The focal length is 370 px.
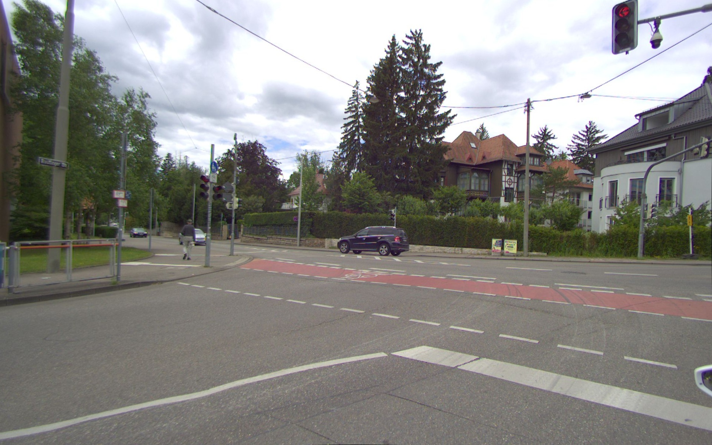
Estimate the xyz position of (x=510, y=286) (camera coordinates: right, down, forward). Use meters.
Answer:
(3.70, 1.44, 8.92)

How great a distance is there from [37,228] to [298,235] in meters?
18.8

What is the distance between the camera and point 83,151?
17377 millimetres

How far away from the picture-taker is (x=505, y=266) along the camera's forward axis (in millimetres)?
13588

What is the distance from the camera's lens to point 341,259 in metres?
16.3

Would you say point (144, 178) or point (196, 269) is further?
point (144, 178)

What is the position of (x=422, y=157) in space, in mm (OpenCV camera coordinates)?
(7221, -7354, 41207)

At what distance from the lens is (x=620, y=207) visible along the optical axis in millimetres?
28973

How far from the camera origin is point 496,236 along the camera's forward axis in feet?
81.5

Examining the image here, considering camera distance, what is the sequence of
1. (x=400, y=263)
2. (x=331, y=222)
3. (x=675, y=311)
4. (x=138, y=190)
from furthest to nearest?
1. (x=331, y=222)
2. (x=138, y=190)
3. (x=400, y=263)
4. (x=675, y=311)

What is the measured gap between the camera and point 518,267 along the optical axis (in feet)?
43.7

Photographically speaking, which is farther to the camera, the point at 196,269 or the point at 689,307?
the point at 196,269

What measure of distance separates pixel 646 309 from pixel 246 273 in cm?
972

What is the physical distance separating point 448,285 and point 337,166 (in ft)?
198

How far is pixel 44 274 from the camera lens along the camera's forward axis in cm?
978

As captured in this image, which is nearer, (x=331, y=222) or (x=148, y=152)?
(x=148, y=152)

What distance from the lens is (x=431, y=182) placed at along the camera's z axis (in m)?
43.2

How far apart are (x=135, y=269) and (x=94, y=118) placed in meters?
10.8

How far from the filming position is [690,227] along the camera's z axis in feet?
74.4

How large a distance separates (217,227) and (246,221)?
10.3 metres

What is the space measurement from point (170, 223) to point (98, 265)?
232 feet

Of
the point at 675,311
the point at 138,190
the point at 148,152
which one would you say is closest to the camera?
the point at 675,311

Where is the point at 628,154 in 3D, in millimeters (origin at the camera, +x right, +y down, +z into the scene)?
(25692, -6521, 34804)
